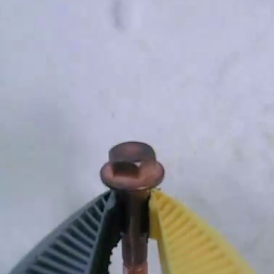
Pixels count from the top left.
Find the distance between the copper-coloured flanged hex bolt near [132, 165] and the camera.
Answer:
That's 10.5 centimeters.
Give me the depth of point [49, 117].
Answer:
I'd estimate 18.7 centimeters.
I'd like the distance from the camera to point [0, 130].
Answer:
It's 19.3 centimeters away.
